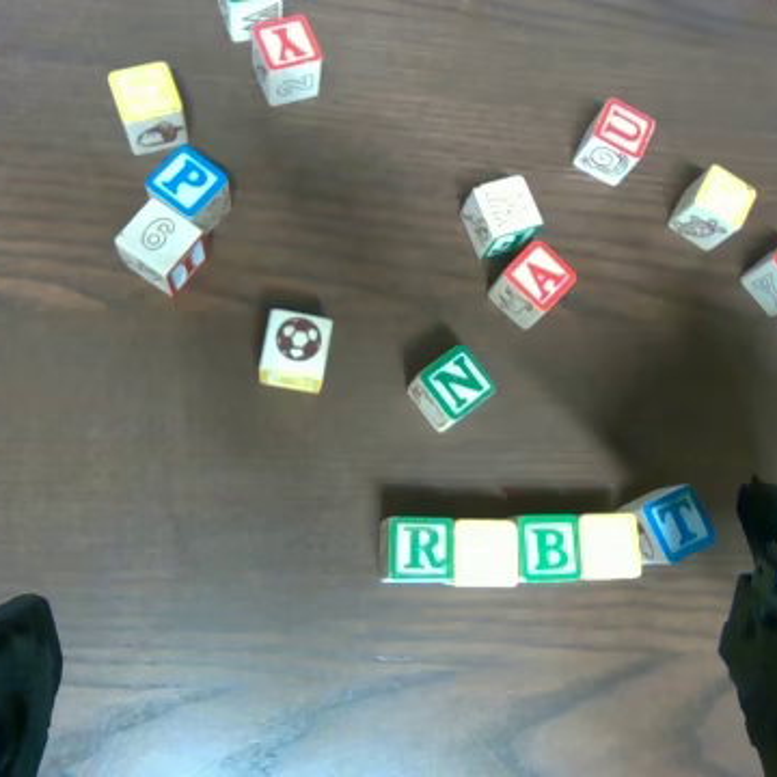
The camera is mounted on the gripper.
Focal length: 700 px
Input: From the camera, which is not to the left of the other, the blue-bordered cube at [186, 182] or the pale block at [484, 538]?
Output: the pale block
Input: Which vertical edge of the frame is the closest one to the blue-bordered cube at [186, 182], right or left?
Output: left
